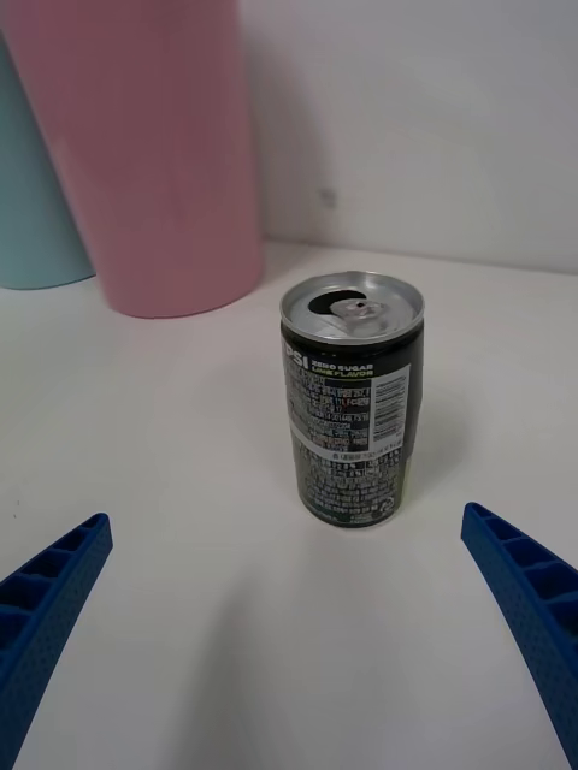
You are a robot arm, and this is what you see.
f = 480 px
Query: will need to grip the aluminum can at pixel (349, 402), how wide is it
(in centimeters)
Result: 5.3 centimetres
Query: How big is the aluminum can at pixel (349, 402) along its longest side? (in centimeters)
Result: 11.2 centimetres
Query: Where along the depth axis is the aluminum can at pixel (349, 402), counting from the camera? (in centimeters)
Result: 16.8 centimetres
